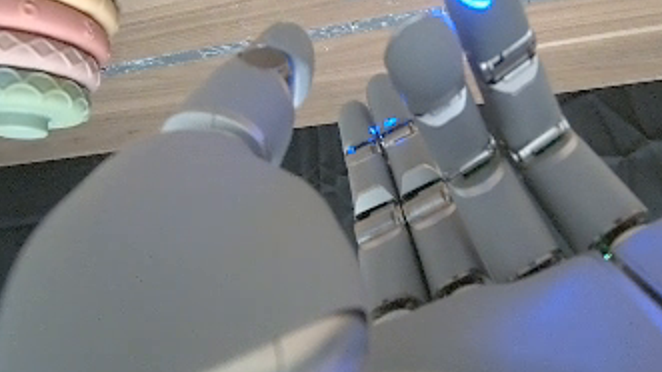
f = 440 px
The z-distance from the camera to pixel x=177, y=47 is 14.4 inches.
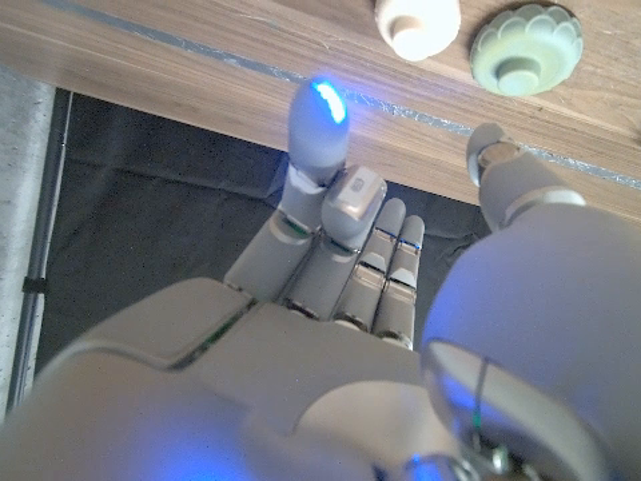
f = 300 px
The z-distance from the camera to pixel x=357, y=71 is 10.2 inches.
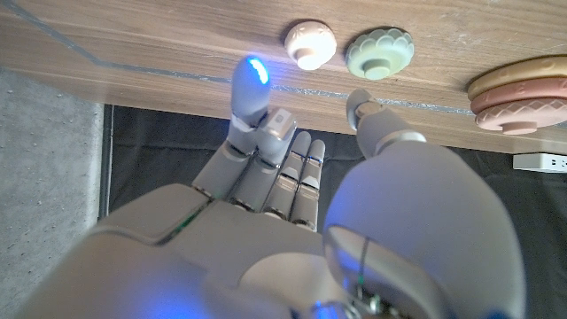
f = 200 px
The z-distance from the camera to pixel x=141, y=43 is 9.2 inches.
